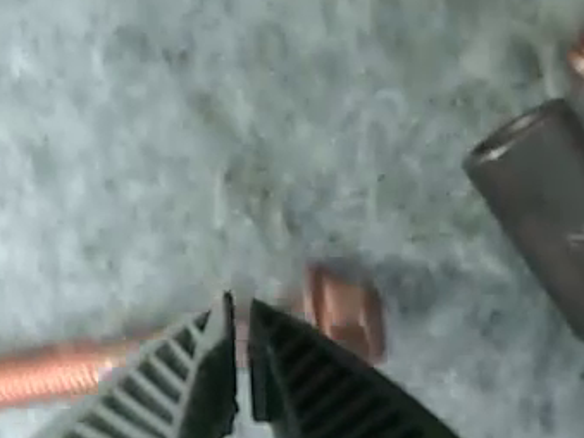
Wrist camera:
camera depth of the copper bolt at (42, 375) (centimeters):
16.1
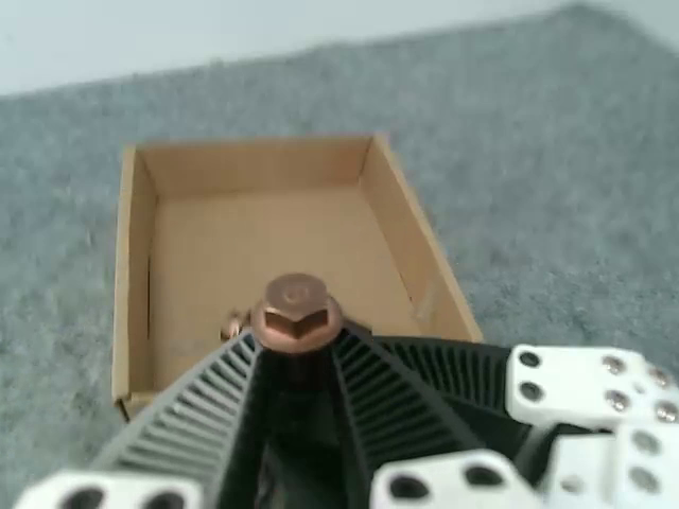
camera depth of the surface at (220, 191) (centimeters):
30.4
